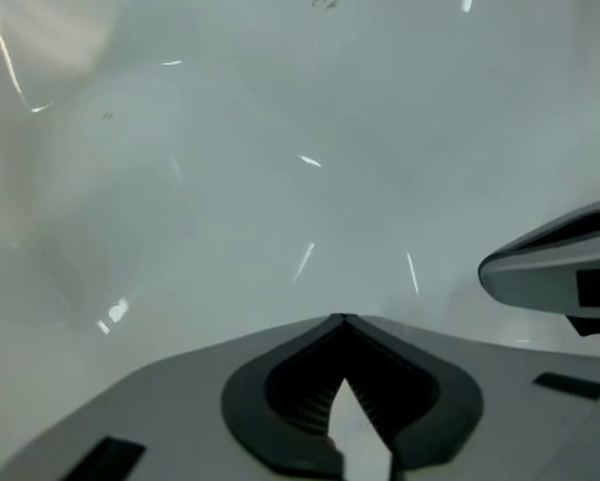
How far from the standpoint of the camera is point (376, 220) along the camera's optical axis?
0.911 feet

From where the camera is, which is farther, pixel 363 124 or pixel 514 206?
pixel 363 124

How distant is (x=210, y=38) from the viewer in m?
0.290

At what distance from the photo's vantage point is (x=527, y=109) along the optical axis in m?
0.123

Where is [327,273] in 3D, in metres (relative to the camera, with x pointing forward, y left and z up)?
(0.281, -0.036, -0.043)

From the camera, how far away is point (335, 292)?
27.6 cm

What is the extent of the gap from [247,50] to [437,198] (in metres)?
0.374

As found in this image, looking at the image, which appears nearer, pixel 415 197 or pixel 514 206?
pixel 514 206

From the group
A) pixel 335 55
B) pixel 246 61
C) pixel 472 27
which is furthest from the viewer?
pixel 246 61

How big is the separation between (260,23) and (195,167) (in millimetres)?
244

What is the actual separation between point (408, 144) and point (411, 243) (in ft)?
0.433

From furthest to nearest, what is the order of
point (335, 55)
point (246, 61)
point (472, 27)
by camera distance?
1. point (246, 61)
2. point (335, 55)
3. point (472, 27)

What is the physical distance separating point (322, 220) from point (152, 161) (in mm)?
256

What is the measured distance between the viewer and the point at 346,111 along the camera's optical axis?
0.250 m

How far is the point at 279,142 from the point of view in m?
0.292

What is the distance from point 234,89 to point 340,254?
0.307 meters

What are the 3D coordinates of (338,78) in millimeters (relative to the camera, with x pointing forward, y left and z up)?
(233, -43, 212)

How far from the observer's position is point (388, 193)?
0.265 meters

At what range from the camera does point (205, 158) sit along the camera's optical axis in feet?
0.962

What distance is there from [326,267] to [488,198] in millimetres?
220

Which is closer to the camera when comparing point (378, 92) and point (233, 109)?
point (378, 92)

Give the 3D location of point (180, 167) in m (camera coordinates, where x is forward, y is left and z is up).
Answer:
(0.283, 0.171, 0.098)

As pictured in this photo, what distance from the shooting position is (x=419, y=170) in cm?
23.2
